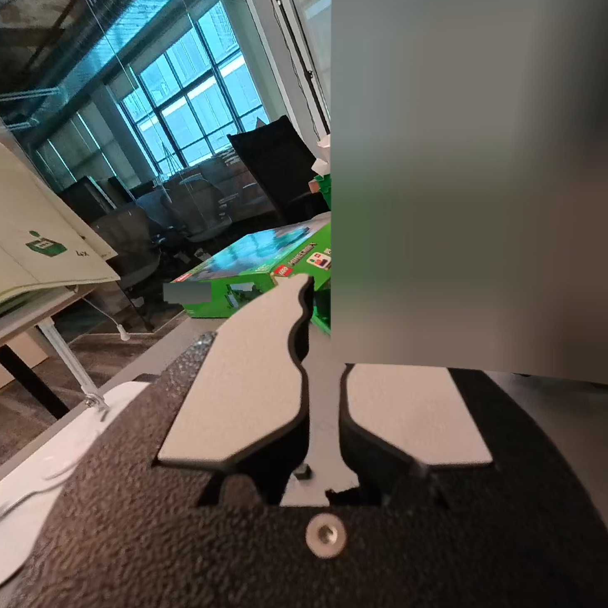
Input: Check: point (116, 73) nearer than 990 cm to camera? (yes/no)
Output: Yes
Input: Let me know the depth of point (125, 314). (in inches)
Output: Around 137.6 in.
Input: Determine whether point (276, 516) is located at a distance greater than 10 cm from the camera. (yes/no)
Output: No
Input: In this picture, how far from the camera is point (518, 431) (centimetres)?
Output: Around 6.7 cm.
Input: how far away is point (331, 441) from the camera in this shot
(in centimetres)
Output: 26.8 cm.
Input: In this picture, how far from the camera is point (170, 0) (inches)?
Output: About 148.0 in from the camera.
